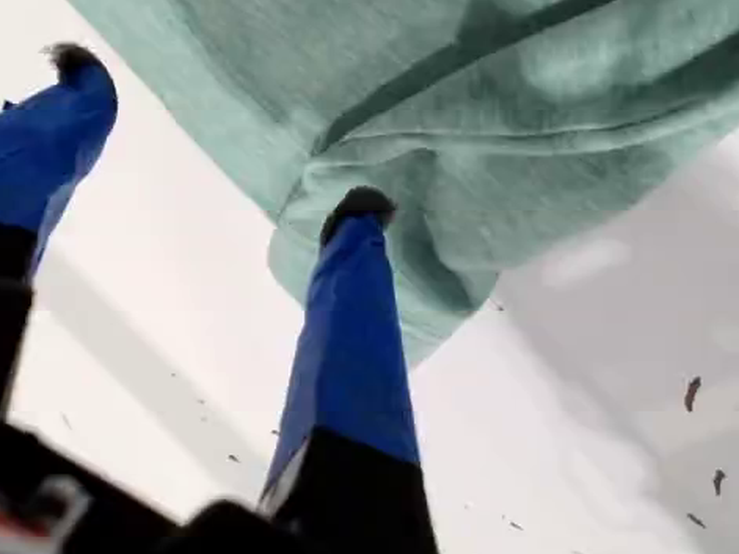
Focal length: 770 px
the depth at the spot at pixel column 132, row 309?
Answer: I'd say 25 cm.
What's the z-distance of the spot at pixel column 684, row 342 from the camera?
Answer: Around 18 cm.
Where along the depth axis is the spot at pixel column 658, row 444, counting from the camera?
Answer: Close to 20 cm.
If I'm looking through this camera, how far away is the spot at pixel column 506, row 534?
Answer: Looks like 25 cm.
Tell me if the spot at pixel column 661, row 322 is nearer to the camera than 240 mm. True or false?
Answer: True
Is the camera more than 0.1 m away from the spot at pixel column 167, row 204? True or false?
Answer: True
